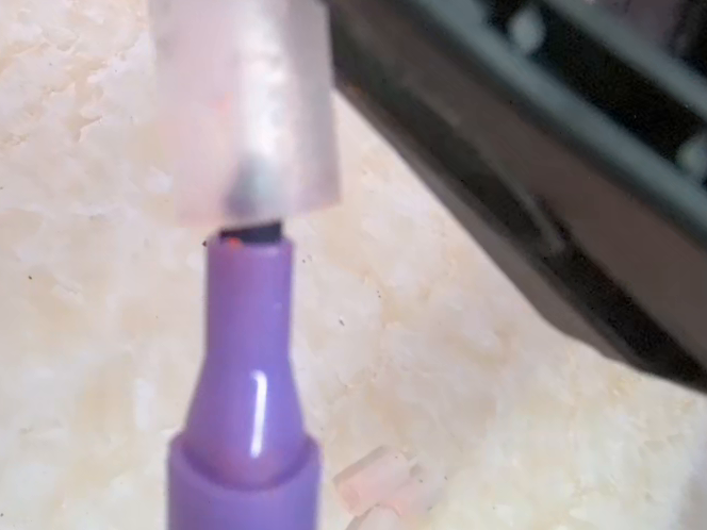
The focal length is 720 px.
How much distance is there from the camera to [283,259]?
0.061 metres

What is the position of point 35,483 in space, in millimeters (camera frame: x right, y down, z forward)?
(-129, 82, 272)

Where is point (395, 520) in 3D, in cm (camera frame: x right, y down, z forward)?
(1.7, 11.4, 35.3)

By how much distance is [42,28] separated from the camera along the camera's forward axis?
41.3 centimetres

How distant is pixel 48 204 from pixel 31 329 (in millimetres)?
70

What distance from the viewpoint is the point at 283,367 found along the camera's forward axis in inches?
2.47

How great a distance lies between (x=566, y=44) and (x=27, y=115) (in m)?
0.377

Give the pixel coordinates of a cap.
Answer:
[234,59]

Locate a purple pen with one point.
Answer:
(240,500)

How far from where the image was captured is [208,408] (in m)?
0.062

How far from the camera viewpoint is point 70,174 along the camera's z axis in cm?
36.6

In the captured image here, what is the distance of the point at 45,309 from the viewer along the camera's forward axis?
314 millimetres

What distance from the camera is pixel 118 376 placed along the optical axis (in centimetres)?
31.7

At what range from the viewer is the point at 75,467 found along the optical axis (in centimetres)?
28.4
